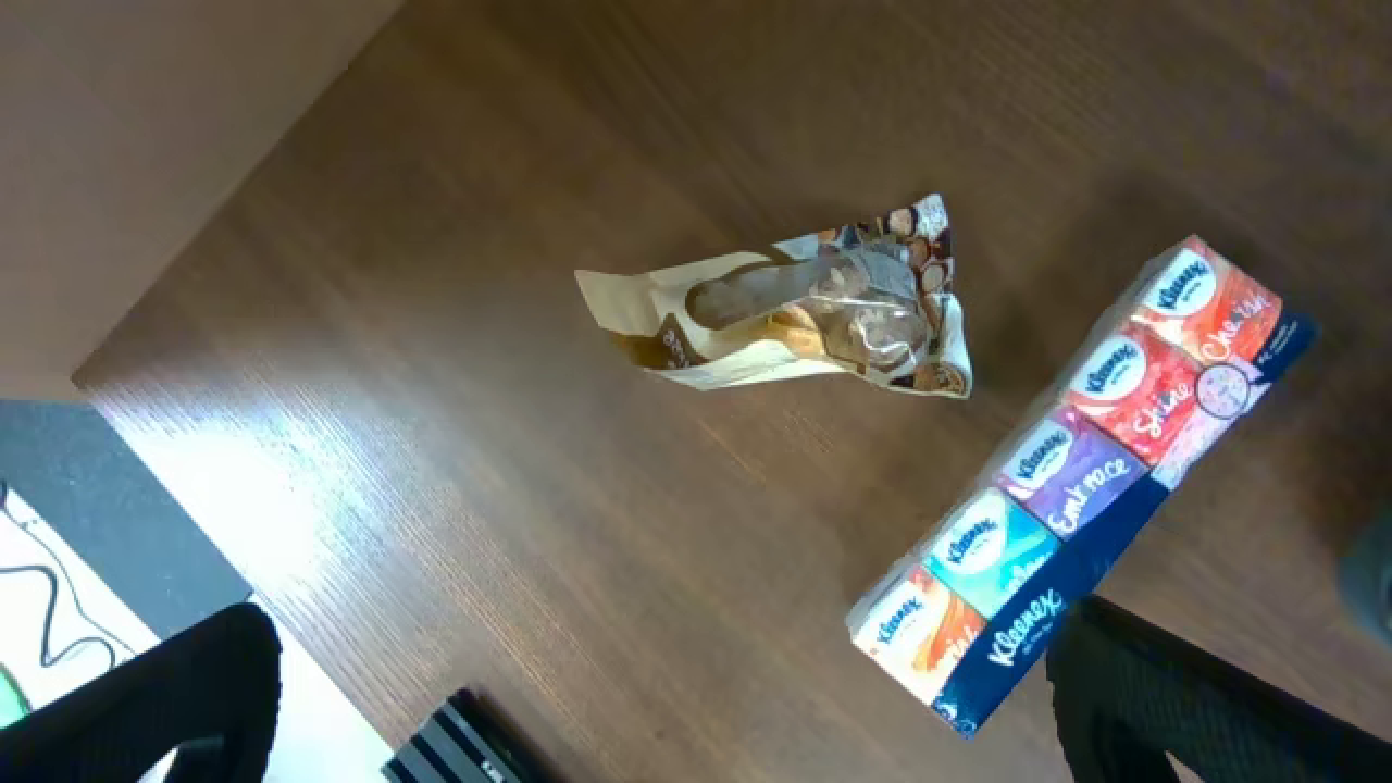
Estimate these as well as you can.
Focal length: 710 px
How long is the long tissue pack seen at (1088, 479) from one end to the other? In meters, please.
0.262 meters
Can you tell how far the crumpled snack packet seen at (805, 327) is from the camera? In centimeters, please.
37.9 centimeters
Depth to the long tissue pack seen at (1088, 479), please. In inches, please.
13.5 inches
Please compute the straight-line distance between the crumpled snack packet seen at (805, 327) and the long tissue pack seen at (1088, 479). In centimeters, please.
15.8 centimeters
